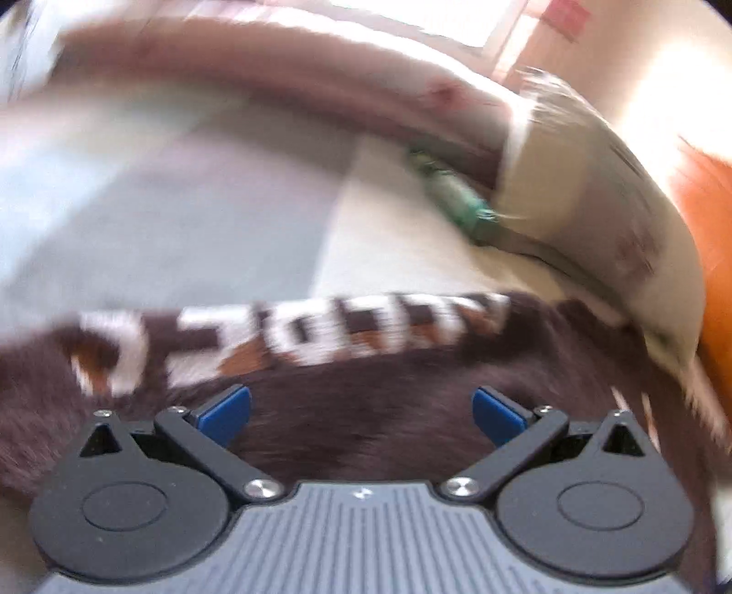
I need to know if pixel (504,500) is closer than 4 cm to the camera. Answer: No
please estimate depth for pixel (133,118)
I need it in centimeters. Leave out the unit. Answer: 37
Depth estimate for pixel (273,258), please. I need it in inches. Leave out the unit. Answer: 10
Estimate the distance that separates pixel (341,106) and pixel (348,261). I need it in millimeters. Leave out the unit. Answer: 454
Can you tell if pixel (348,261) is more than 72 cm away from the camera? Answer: No
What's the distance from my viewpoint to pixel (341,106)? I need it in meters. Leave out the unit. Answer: 0.58
